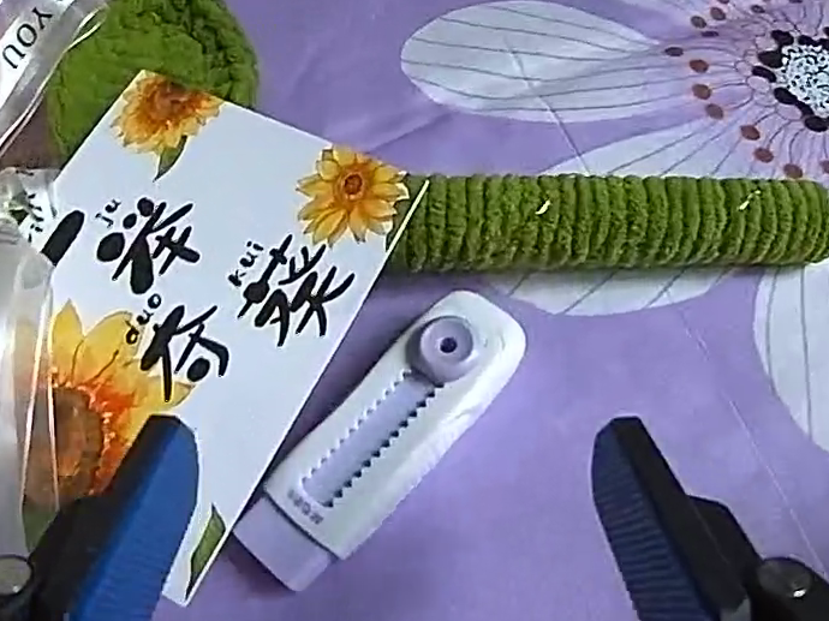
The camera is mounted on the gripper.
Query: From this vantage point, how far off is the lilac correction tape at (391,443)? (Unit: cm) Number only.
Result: 15.3
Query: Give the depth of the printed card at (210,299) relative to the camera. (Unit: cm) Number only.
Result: 16.1
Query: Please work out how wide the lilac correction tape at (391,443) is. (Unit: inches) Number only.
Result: 0.9
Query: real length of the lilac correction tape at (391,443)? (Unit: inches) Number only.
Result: 3.1
